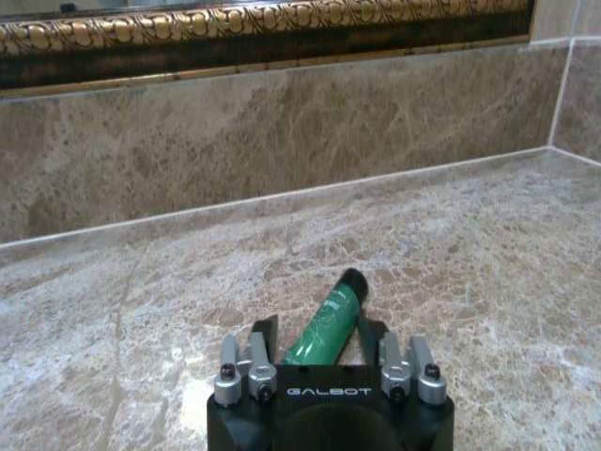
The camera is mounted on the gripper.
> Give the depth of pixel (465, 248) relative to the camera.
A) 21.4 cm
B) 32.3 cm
B) 32.3 cm
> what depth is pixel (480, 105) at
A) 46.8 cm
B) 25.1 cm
A) 46.8 cm
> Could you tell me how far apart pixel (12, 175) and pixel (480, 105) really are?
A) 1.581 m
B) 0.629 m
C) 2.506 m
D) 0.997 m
B) 0.629 m
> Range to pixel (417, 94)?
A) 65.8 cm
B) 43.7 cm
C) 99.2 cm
B) 43.7 cm
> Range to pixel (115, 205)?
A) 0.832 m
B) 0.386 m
B) 0.386 m
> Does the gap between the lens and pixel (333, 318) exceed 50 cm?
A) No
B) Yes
A) No
